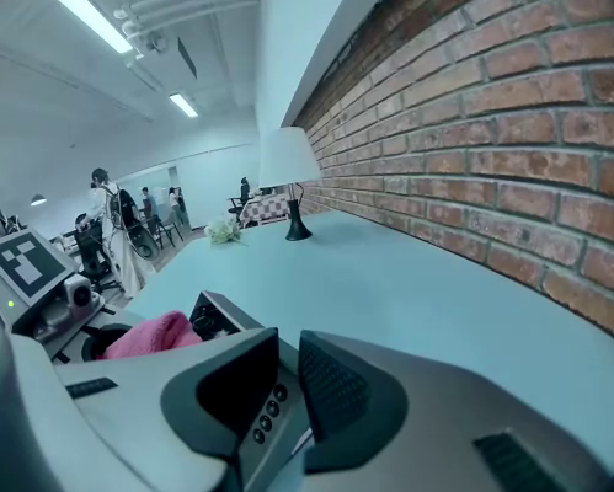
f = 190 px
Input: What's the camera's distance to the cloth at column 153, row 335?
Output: 3.8 inches
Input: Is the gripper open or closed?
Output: Slightly open
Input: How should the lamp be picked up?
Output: Gently, by its dark base
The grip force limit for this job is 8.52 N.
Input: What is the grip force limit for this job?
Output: The grip force limit is 8.52 N.
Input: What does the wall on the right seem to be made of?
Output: Brick
